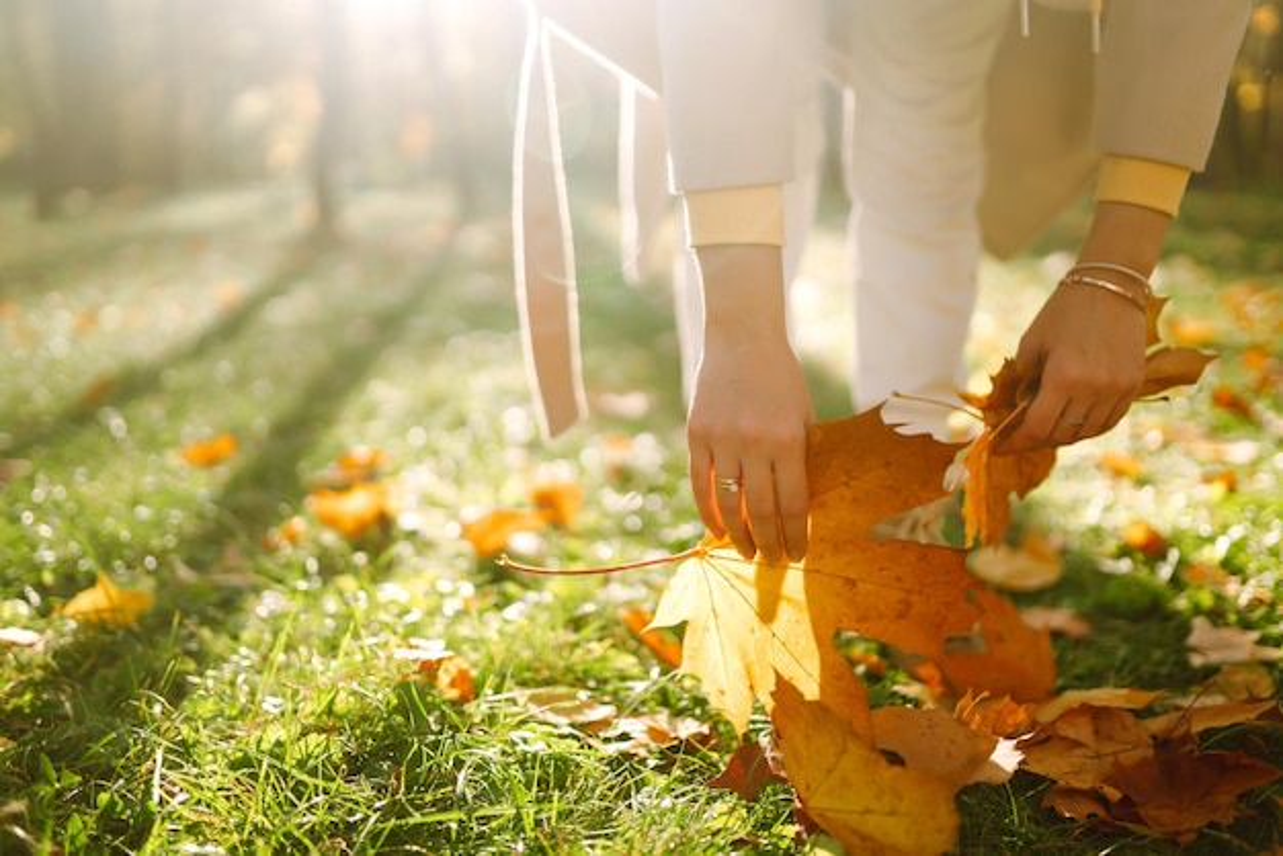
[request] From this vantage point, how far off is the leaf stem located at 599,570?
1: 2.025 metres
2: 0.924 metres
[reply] 2
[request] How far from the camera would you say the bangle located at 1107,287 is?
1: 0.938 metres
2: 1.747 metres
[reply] 1
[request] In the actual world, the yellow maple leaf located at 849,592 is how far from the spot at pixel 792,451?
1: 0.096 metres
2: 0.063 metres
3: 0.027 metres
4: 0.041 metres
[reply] 1
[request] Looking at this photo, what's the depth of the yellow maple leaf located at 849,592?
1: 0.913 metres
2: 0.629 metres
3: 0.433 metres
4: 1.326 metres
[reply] 1
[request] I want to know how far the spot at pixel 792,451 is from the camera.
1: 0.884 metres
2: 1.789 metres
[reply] 1
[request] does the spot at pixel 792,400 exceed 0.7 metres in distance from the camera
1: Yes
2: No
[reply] 1
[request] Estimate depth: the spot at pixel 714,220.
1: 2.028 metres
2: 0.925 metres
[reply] 2
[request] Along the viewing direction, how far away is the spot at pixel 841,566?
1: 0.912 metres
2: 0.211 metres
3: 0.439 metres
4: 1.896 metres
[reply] 1
